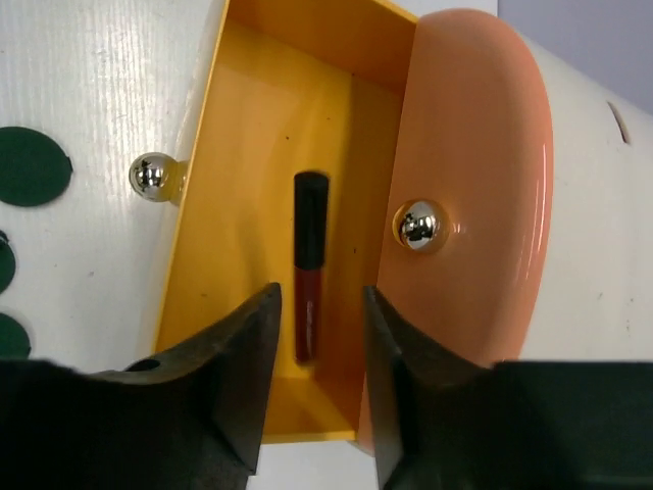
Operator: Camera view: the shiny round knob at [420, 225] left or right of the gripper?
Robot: From what I can see, right.
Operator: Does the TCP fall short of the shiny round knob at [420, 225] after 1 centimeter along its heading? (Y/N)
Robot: Y
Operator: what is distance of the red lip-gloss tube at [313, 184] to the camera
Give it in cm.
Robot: Looks like 13.7 centimeters.
